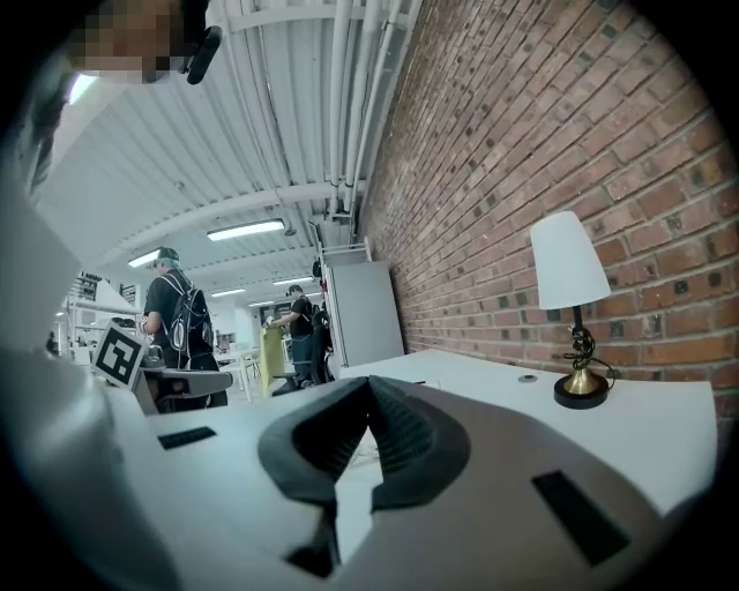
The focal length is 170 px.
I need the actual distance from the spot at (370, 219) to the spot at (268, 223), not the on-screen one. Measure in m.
1.40 m
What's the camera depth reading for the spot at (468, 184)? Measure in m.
0.56 m
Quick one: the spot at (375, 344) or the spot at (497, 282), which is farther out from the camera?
the spot at (375, 344)
